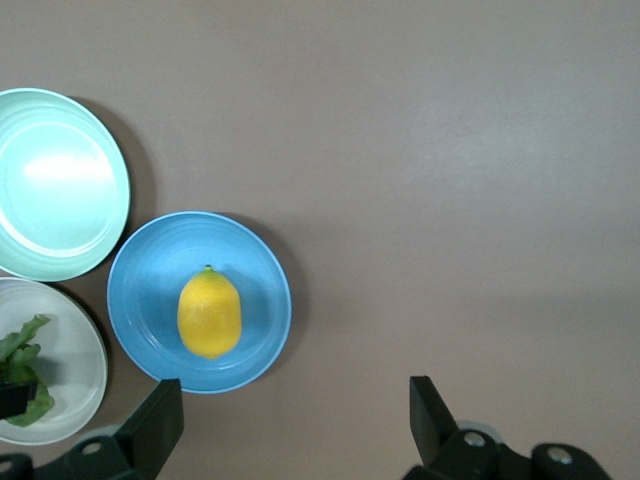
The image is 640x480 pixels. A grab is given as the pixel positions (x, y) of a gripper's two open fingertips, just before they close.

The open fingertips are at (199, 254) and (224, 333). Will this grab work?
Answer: No

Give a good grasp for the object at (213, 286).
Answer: [[172, 311], [254, 312]]

